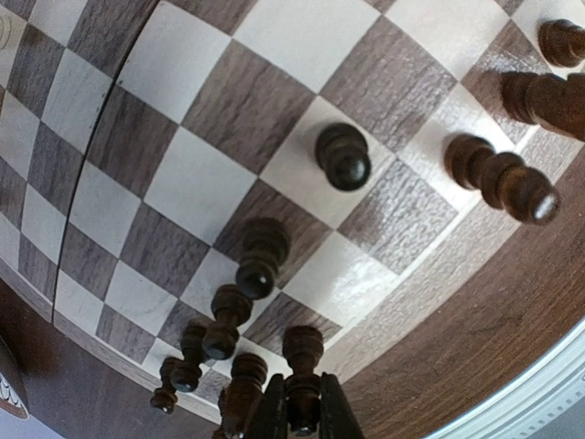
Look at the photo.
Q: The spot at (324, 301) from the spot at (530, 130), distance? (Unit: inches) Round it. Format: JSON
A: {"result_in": 4}
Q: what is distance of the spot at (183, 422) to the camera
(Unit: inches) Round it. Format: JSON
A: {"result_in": 8}
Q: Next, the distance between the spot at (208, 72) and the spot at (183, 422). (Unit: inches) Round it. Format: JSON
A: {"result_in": 10}
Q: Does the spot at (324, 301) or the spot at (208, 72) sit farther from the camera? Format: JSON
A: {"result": "spot at (324, 301)"}
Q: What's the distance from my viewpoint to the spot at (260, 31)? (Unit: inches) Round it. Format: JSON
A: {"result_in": 3}
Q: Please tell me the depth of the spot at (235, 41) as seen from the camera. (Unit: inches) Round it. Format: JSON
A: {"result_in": 3}
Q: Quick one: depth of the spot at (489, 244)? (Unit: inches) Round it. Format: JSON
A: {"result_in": 4}
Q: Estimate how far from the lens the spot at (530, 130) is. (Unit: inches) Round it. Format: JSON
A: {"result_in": 3}
